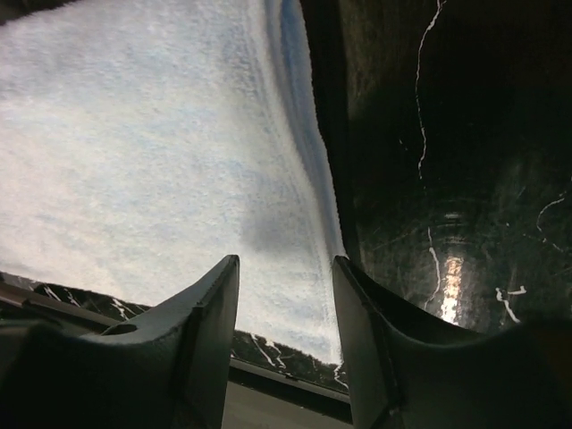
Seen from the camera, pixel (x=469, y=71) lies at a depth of 103 mm.
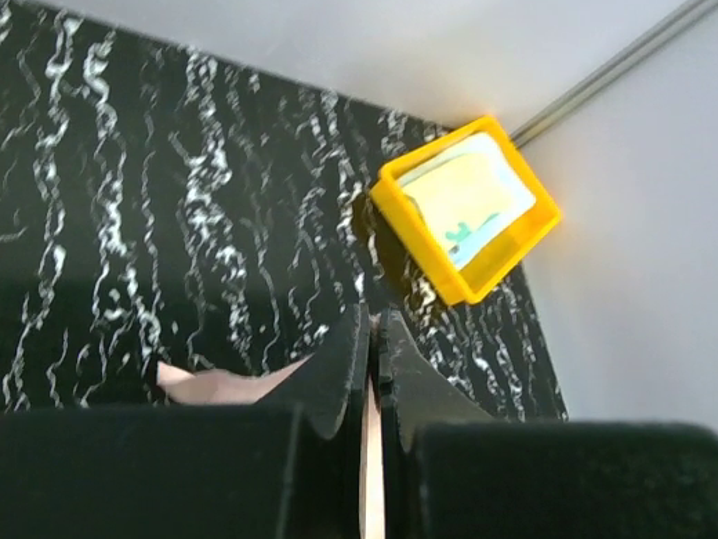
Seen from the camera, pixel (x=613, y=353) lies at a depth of 924 mm.
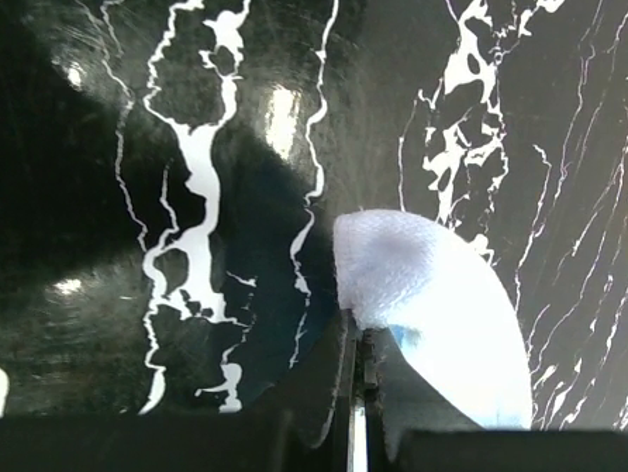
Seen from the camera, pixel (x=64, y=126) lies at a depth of 129 mm.
